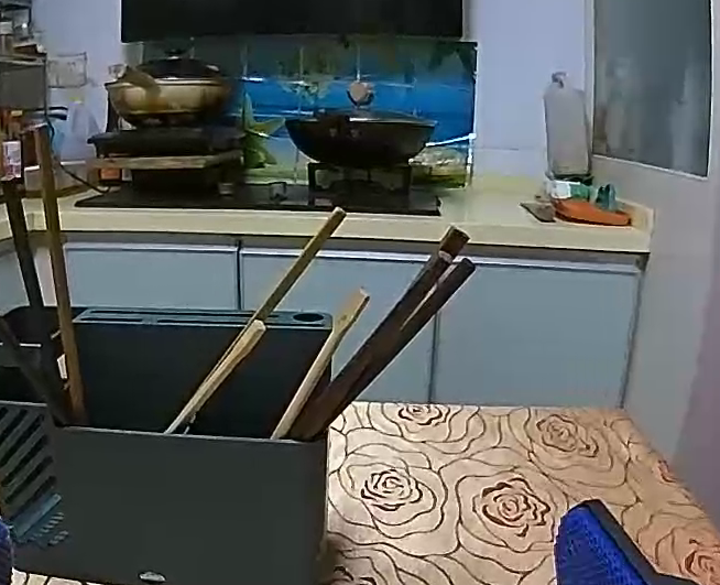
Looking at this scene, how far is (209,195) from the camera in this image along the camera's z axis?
1395mm

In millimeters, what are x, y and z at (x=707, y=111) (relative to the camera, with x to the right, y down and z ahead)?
(530, -274, 906)

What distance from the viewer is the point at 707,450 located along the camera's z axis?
3.145ft

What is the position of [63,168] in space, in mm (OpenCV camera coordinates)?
(-690, -301, 1470)

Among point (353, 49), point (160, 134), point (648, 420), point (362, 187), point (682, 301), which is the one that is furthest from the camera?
point (353, 49)

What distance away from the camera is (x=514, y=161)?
169.4 centimetres

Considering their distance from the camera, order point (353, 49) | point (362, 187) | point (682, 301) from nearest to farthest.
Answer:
point (682, 301), point (362, 187), point (353, 49)

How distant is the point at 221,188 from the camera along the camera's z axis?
133.1 centimetres

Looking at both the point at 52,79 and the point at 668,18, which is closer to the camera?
the point at 668,18

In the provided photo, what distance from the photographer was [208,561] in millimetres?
372

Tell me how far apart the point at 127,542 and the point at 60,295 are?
0.155 metres

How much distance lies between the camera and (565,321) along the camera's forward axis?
3.968ft

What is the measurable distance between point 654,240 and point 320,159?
69.2 cm

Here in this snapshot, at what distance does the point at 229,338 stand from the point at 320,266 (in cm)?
84.3

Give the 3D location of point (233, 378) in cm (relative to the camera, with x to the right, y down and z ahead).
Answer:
(-7.3, 5.0, 38.7)

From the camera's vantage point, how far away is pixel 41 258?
4.149 ft

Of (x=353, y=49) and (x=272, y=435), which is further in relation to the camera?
(x=353, y=49)

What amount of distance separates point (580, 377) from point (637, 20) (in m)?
0.723

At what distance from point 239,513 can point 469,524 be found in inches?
7.43

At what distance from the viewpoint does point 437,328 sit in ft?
4.039

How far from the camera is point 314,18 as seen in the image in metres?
1.526

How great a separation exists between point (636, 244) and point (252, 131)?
1.012m
